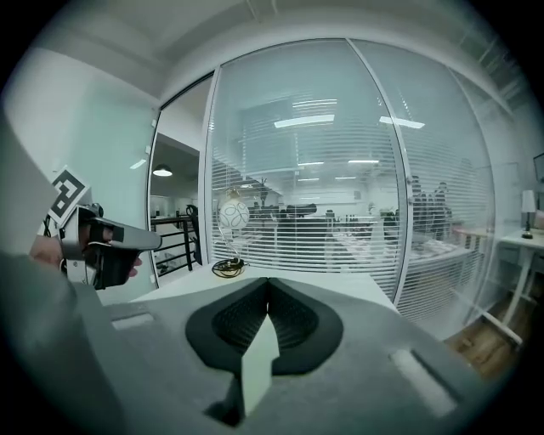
point (206, 279) camera depth (m) ... 0.482
deeper object, point (213, 256) vs point (296, 245) ... point (213, 256)
point (334, 177) depth (from camera) (m) ... 0.523
point (316, 250) depth from viewpoint (m) ... 0.555
point (282, 155) observed depth (m) ... 0.587
